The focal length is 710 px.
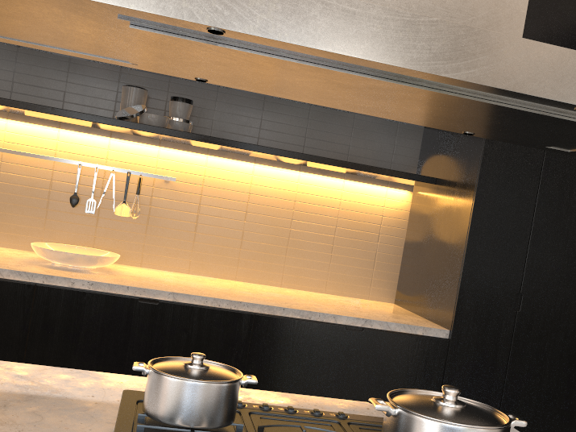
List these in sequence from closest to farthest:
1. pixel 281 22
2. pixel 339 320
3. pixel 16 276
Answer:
pixel 281 22
pixel 16 276
pixel 339 320

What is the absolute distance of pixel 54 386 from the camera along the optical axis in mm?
1671

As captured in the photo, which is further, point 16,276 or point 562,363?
point 562,363

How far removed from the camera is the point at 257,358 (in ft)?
12.2

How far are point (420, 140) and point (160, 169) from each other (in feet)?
5.74

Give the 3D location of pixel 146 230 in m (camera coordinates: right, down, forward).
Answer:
(-0.90, 0.10, 4.59)

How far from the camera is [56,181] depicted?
4495mm

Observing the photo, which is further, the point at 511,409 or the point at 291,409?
the point at 511,409

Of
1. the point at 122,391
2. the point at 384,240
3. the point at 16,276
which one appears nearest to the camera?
the point at 122,391

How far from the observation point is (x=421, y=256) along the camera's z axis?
14.8ft

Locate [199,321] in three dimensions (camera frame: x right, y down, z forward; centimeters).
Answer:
(-45, 54, 365)

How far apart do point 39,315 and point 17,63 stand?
1.74 m

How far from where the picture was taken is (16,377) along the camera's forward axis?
1.70 m

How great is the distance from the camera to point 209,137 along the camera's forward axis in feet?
13.9

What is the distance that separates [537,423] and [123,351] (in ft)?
7.66

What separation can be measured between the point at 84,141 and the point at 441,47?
3671 millimetres

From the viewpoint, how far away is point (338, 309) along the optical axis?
13.3 ft

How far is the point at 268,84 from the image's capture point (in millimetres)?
1485

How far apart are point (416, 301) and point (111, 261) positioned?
188 cm

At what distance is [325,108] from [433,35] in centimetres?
361

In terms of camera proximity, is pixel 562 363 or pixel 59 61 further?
pixel 59 61

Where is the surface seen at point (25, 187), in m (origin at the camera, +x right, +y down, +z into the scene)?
(-1.62, -0.17, 4.46)

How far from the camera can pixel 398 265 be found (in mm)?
4879
